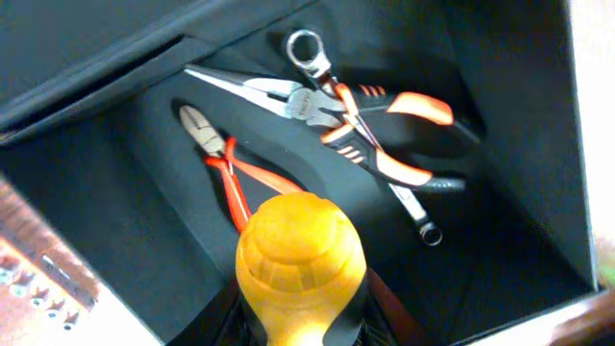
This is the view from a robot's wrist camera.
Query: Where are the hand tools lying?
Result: They are lying on the bottom of a dark, open-topped box.
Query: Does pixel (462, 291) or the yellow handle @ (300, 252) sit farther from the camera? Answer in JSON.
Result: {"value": "pixel (462, 291)"}
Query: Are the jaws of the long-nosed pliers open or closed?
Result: Slightly open
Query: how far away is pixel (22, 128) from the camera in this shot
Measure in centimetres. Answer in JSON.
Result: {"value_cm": 10.3}
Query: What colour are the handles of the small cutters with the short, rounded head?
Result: The handles of the small cutters are red-orange.
